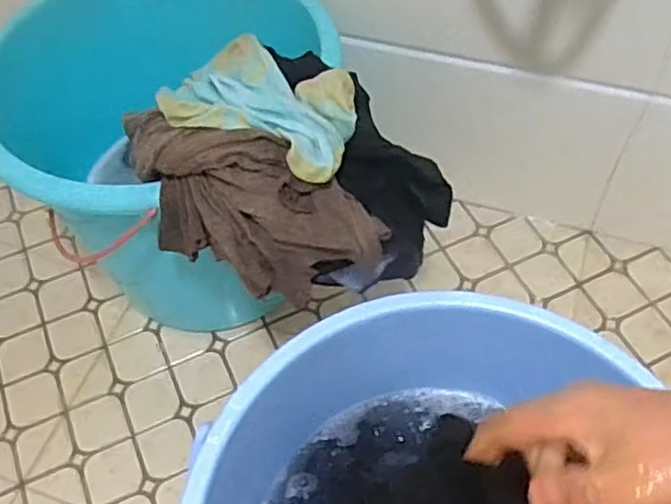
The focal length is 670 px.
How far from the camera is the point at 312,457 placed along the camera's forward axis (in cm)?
61.5

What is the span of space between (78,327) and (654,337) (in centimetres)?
79.1

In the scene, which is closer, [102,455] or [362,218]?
[362,218]

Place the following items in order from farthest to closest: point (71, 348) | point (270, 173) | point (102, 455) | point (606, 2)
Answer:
point (71, 348)
point (102, 455)
point (606, 2)
point (270, 173)

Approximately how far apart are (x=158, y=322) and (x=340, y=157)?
0.493 metres

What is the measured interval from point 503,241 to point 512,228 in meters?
0.025

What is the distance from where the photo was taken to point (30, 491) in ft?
2.702

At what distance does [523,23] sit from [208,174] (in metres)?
0.414

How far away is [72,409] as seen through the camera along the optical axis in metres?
0.887

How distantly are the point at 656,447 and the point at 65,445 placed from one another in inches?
29.95

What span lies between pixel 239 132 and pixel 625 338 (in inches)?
24.81

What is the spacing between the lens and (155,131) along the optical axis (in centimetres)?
59.4

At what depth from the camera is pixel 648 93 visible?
2.563ft

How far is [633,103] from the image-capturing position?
807mm

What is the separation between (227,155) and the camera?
0.540 m

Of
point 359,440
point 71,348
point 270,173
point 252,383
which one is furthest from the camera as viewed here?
point 71,348

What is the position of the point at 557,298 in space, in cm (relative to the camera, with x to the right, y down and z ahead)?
(31.0, 6.5, 93.6)

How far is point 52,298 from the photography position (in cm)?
97.3

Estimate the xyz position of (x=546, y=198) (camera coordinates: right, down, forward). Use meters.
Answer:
(0.310, -0.079, 0.987)

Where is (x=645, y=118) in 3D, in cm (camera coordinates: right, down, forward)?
(37.8, -16.3, 81.7)

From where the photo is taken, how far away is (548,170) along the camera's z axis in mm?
958

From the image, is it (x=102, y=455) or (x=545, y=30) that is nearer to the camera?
(x=545, y=30)

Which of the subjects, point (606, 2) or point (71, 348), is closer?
point (606, 2)
